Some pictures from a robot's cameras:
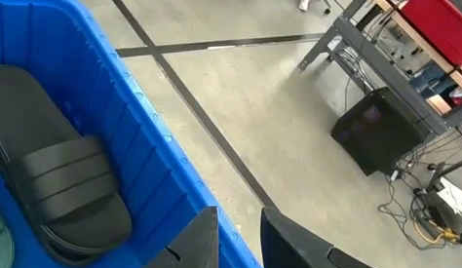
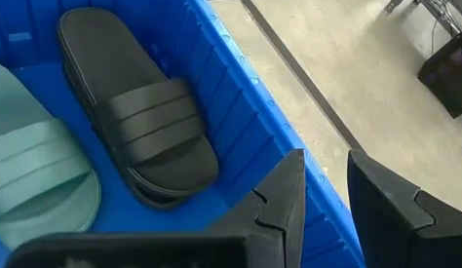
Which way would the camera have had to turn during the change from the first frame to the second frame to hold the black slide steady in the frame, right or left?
right
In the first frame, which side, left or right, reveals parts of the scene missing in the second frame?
right
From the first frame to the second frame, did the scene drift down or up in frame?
up
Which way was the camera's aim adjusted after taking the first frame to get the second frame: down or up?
down
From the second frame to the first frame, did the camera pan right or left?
right
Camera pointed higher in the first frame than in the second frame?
yes
